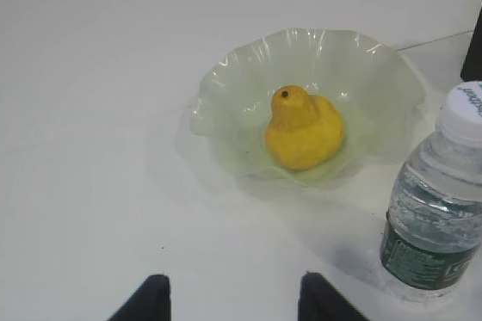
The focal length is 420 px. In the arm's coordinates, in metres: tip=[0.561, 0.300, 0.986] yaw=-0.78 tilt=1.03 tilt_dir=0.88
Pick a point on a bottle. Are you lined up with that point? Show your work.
Bottle: at (444, 206)
Where the gripper would land if lowered vertically: below the picture
Gap right in the picture ≈ 0.109 m
Gap up in the picture ≈ 0.096 m
Picture right, in the arm's axes = (cos(yaw), sin(yaw)) = (cos(-0.78), sin(-0.78)) = (0.711, -0.703)
Picture up, in the arm's axes = (-sin(yaw), cos(yaw)) = (0.703, 0.711)
Move = gap right × picture right + gap up × picture up = 0.109 × (0.711, -0.703) + 0.096 × (0.703, 0.711) = (0.145, -0.008) m
Target = tip + move = (0.561, 0.300) + (0.145, -0.008) = (0.706, 0.292) m
Length of the move = √(0.145² + (-0.008)²) = 0.145 m
Lined up (within 0.02 m)? 0.145 ≥ 0.02, so no
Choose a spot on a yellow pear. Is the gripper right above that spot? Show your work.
Yellow pear: at (305, 128)
Where the gripper would land if lowered vertically: below the picture
Gap right in the picture ≈ 0.044 m
Gap up in the picture ≈ 0.232 m
Picture right, in the arm's axes = (cos(yaw), sin(yaw)) = (cos(-0.78), sin(-0.78)) = (0.711, -0.703)
Picture up, in the arm's axes = (-sin(yaw), cos(yaw)) = (0.703, 0.711)
Move = gap right × picture right + gap up × picture up = 0.044 × (0.711, -0.703) + 0.232 × (0.703, 0.711) = (0.194, 0.134) m
Target = tip + move = (0.561, 0.300) + (0.194, 0.134) = (0.755, 0.434) m
Length of the move = √(0.194² + 0.134²) = 0.236 m
Lined up (within 0.02 m)? 0.236 ≥ 0.02, so no
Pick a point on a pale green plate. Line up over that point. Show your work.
Pale green plate: at (344, 66)
Where the gripper would land if lowered vertically: below the picture
Gap right in the picture ≈ 0.098 m
Gap up in the picture ≈ 0.347 m
Picture right, in the arm's axes = (cos(yaw), sin(yaw)) = (cos(-0.78), sin(-0.78)) = (0.711, -0.703)
Picture up, in the arm's axes = (-sin(yaw), cos(yaw)) = (0.703, 0.711)
Move = gap right × picture right + gap up × picture up = 0.098 × (0.711, -0.703) + 0.347 × (0.703, 0.711) = (0.314, 0.178) m
Target = tip + move = (0.561, 0.300) + (0.314, 0.178) = (0.875, 0.478) m
Length of the move = √(0.314² + 0.178²) = 0.361 m
Lined up before the move (within 0.02 m)? 0.361 ≥ 0.02, so no
